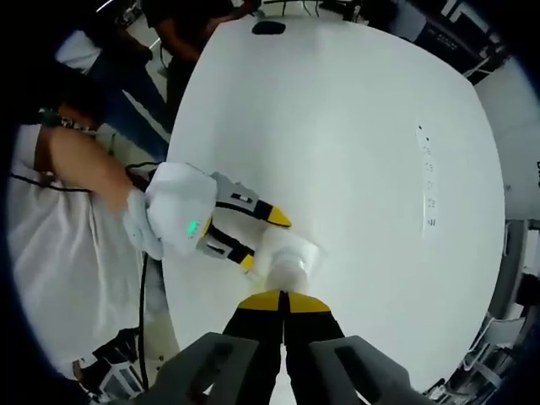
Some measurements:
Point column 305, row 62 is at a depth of 0.334 m.
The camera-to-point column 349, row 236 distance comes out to 0.310 m.
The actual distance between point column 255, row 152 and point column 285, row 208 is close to 0.123 m.
